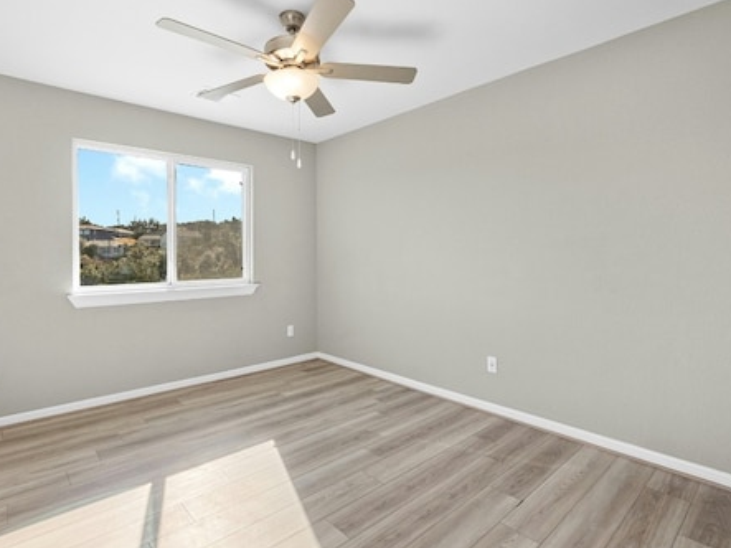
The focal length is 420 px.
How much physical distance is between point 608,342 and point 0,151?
434cm

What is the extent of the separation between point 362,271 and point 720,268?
281 centimetres

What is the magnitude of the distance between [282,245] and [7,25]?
2.82m

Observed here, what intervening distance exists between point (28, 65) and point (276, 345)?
317 centimetres

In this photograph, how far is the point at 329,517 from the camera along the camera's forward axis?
202 centimetres

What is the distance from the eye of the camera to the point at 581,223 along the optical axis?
2764 mm

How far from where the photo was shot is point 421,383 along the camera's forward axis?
3822 millimetres

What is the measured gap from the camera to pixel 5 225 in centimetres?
287

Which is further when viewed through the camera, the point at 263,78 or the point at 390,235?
the point at 390,235

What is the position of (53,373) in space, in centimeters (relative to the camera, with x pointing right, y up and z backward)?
(-242, -76, -313)

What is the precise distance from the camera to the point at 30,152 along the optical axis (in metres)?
2.95

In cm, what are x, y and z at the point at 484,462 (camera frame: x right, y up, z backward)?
(70, -111, -255)

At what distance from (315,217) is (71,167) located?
7.97 ft

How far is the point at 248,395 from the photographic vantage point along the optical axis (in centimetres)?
365

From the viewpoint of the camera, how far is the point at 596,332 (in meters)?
2.74

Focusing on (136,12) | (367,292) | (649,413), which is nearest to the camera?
(136,12)

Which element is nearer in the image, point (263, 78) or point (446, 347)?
point (263, 78)

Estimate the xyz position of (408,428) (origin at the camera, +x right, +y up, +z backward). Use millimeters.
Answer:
(295, -1086, -3018)

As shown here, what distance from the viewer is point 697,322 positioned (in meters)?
2.36

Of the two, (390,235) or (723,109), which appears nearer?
(723,109)

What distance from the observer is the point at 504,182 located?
315 cm

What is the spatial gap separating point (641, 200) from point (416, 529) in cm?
219

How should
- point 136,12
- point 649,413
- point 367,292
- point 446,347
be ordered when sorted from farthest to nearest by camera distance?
point 367,292 > point 446,347 > point 649,413 > point 136,12
